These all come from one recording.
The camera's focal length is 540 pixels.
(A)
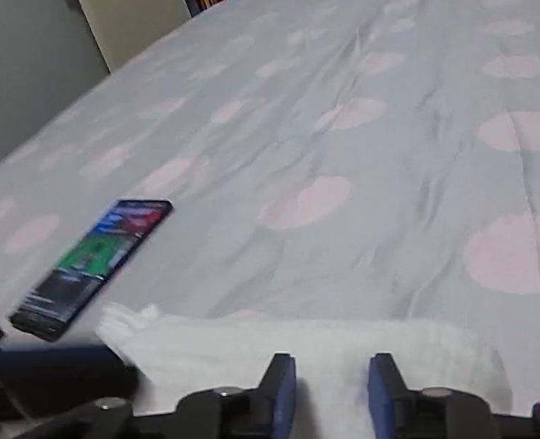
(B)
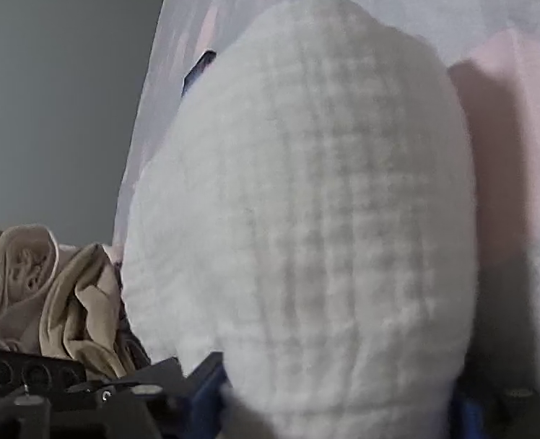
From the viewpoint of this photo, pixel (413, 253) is 10 centimeters away.
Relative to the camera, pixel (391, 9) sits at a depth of 21 centimeters.
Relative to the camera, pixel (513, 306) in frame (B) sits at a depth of 12 centimeters.
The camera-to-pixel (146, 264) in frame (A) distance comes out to 41 centimeters.
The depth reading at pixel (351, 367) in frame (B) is 10 centimeters.
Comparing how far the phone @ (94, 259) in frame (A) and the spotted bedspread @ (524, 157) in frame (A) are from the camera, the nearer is the spotted bedspread.
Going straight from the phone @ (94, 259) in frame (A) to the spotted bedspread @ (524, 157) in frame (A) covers 34 centimeters.
